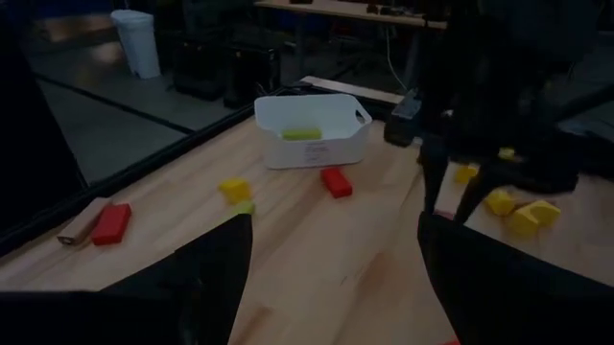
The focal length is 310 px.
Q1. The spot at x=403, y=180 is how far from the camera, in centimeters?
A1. The camera sees the spot at x=403, y=180 at a depth of 53 cm.

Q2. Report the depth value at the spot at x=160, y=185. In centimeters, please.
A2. The range from the camera to the spot at x=160, y=185 is 50 cm.

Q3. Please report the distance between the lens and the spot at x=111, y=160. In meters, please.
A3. The distance from the camera to the spot at x=111, y=160 is 2.10 m.

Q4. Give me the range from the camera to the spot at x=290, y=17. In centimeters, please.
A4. The spot at x=290, y=17 appears at a camera distance of 366 cm.

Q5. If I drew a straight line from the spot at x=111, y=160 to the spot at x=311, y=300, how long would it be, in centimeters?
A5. The 3D distance between the spot at x=111, y=160 and the spot at x=311, y=300 comes to 223 cm.

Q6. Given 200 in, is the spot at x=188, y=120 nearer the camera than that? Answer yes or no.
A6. yes

